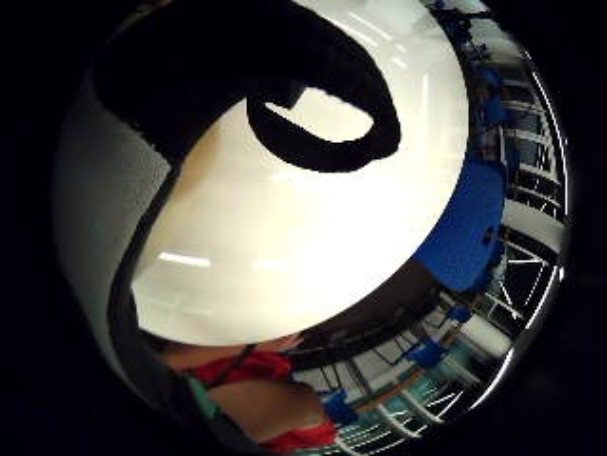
Where along the depth axis is the surface at (336, 266), counting from the camera in cm? No need to be exact.
=> 12 centimeters
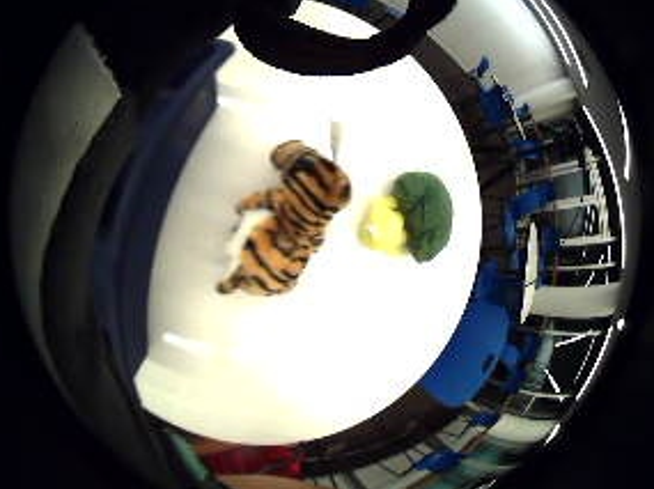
Where along the depth axis is the surface at (230, 109), counting from the camera in cm? No need to be exact.
=> 17 centimeters
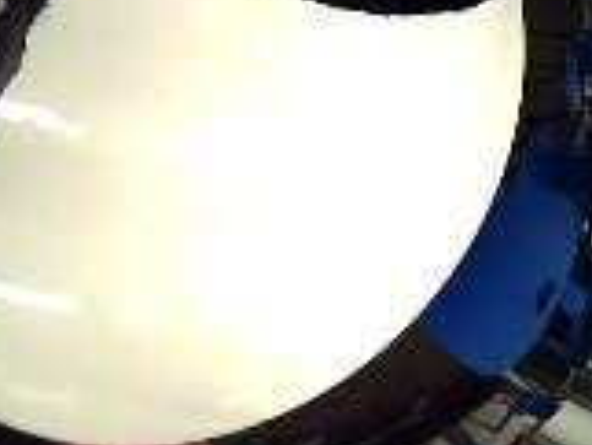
Where along the depth axis is the surface at (174, 325), counting from the camera in cm? No need to be exact.
=> 20 centimeters
